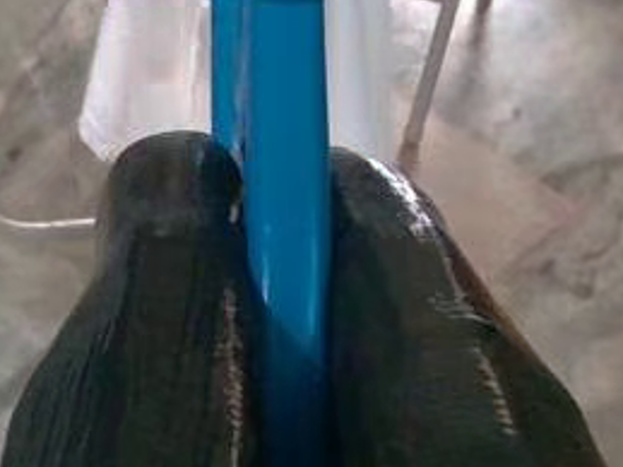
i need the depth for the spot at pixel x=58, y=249 113.6cm
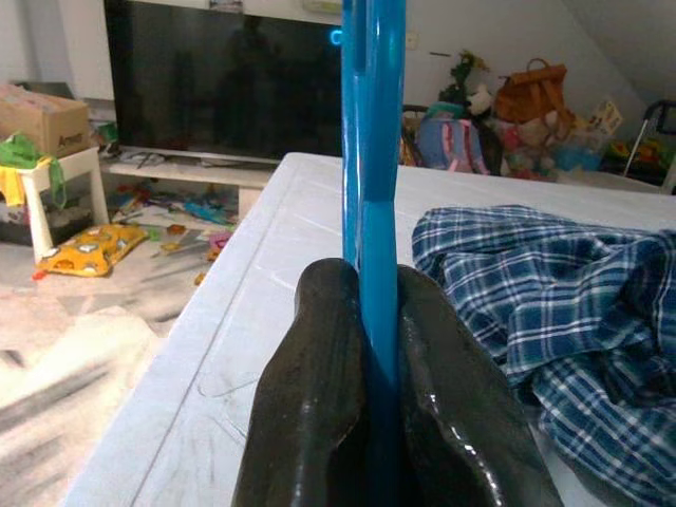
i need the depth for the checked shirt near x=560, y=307 20.3cm
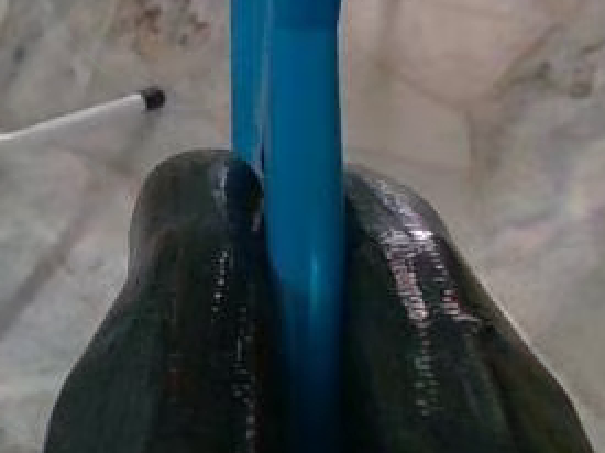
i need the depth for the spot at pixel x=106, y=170 103.7cm
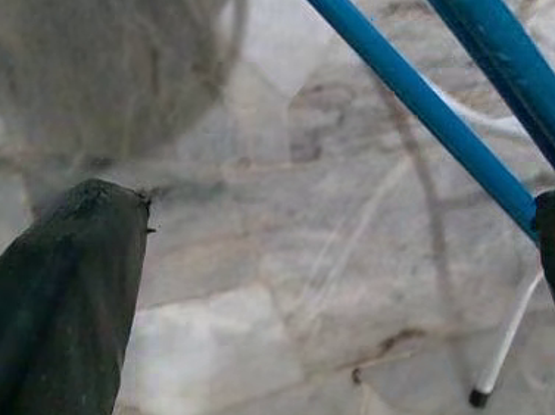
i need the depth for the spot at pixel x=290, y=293 87.9cm
